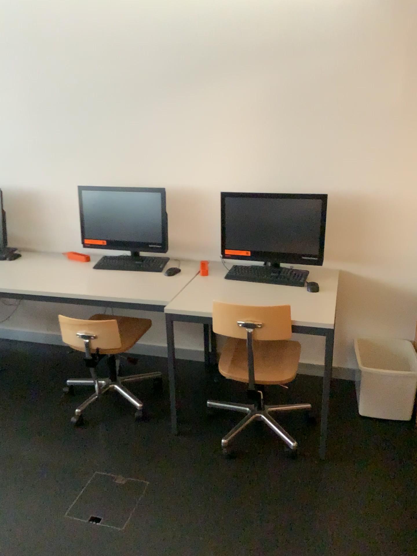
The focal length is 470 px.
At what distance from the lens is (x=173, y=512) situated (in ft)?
6.49

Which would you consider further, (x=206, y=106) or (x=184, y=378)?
(x=184, y=378)

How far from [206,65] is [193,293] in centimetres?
130

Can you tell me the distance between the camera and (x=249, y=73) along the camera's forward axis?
2.58 metres

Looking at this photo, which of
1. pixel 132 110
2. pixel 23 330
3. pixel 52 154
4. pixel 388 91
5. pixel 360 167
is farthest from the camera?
pixel 23 330

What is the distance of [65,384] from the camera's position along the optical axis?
290cm

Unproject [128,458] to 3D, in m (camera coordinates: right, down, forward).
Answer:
(-0.39, 0.93, 2.31)

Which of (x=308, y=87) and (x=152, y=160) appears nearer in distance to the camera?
(x=308, y=87)

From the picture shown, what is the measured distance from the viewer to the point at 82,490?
2.11 m

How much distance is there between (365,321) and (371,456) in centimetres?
84

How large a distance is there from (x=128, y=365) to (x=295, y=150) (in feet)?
5.71

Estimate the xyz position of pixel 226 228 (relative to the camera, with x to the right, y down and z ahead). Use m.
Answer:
(0.10, -0.25, 2.65)

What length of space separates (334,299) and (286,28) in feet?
5.01

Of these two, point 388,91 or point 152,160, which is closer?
point 388,91

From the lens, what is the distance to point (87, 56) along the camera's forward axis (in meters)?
2.81

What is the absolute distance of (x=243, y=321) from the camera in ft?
6.81

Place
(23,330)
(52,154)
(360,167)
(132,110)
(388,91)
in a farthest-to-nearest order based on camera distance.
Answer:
(23,330), (52,154), (132,110), (360,167), (388,91)

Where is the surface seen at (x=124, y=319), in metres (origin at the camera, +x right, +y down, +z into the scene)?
(-0.47, 0.26, 2.60)

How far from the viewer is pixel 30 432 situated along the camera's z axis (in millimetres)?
2512

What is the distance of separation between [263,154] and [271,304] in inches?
38.1

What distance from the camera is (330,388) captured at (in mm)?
2822

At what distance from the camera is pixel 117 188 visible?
297cm

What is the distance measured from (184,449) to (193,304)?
75 cm
